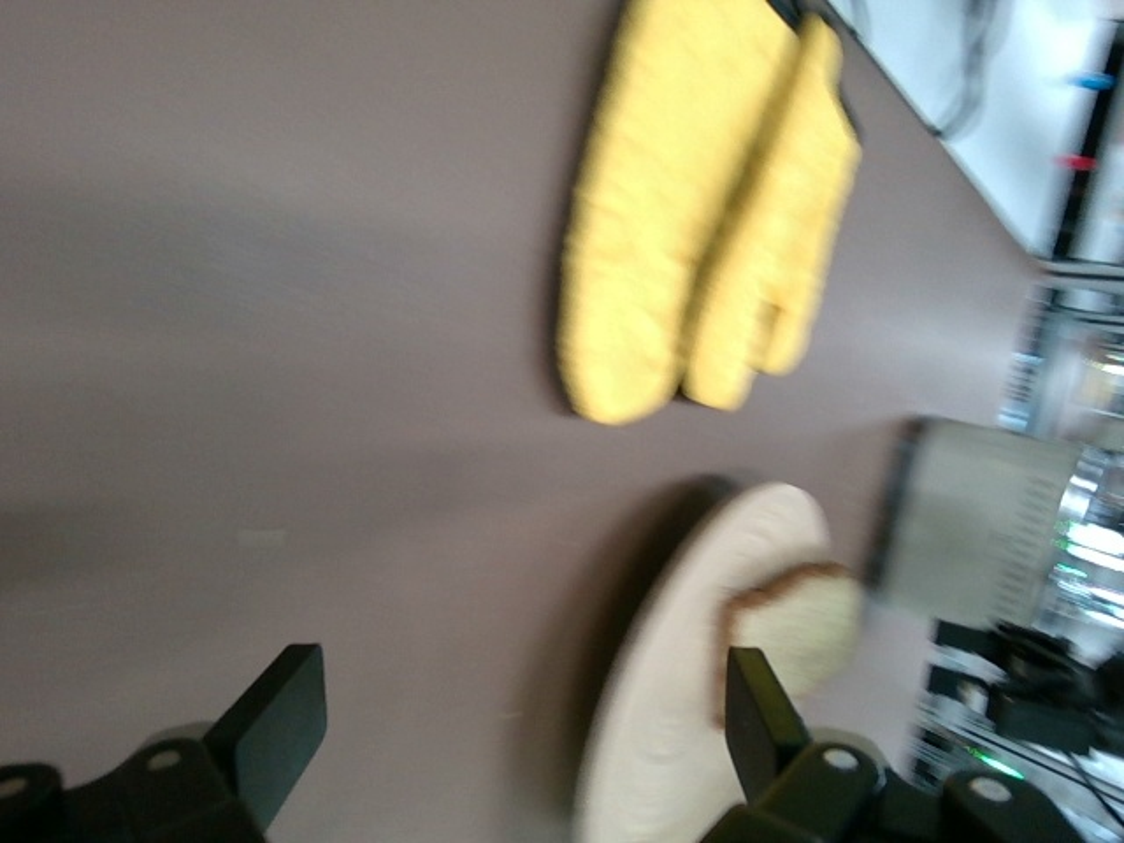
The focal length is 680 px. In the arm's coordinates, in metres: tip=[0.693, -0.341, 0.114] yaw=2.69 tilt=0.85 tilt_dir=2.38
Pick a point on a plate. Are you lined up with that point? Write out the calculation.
Plate: pixel (678, 738)
Going straight down, the gripper lands at: (290, 537)
Gap right in the picture ≈ 0.251 m
Gap up in the picture ≈ -0.259 m
Picture right, in the arm's axes = (cos(yaw), sin(yaw)) = (cos(2.69), sin(2.69)) = (-0.900, 0.436)
Picture up, in the arm's axes = (-sin(yaw), cos(yaw)) = (-0.436, -0.900)
Move = gap right · picture right + gap up · picture up = 0.251 · (-0.900, 0.436) + (-0.259) · (-0.436, -0.900) = (-0.113, 0.343) m
New position = tip + move = (0.693, -0.341) + (-0.113, 0.343) = (0.580, 0.002) m
Distance to move = √((-0.113)² + 0.343²) = 0.361 m
Lined up (within 0.02 m)? 0.361 ≥ 0.02, so no
